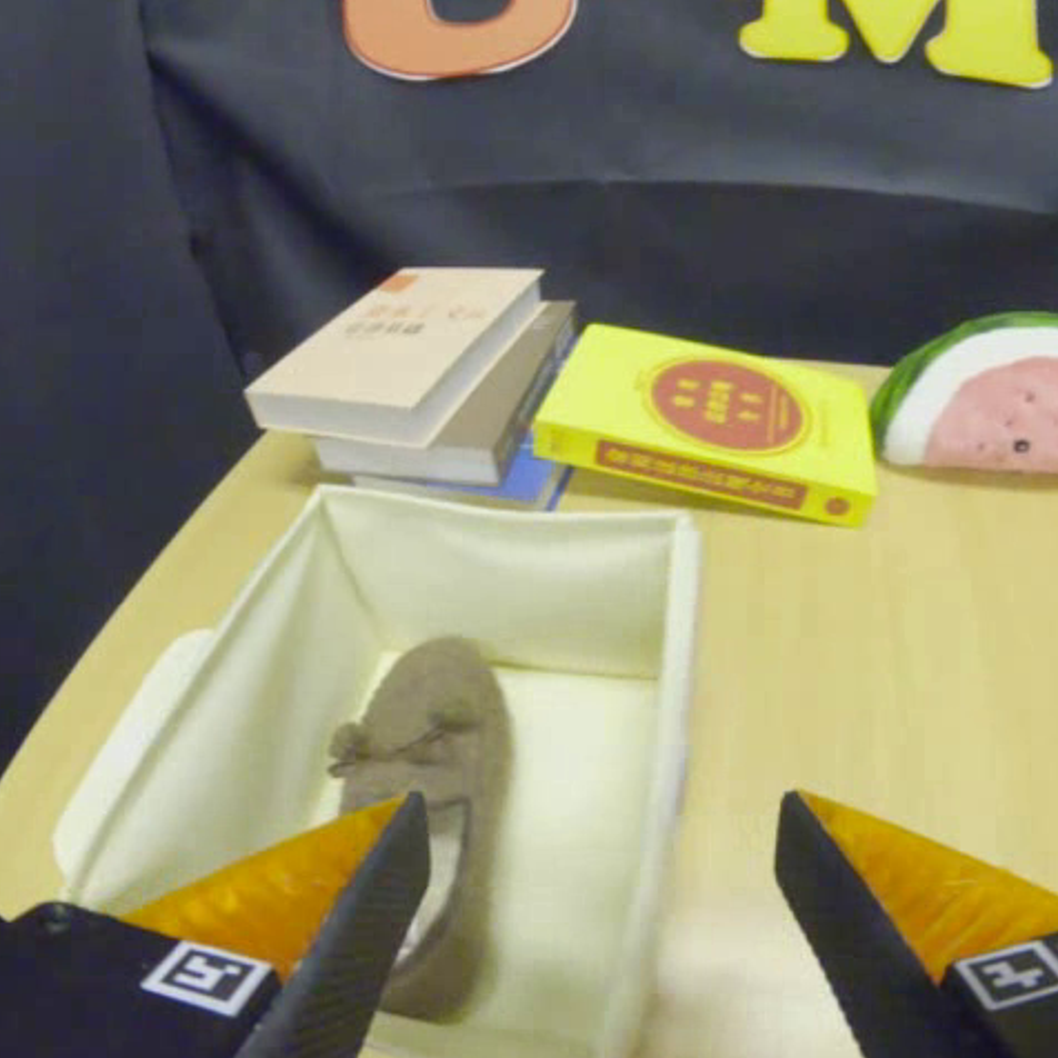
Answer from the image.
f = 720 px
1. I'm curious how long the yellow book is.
Roughly 264 millimetres.
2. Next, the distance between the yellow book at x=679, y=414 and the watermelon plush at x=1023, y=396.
Roughly 289 millimetres.
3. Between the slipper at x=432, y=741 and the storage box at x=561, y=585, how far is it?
Roughly 101 millimetres.
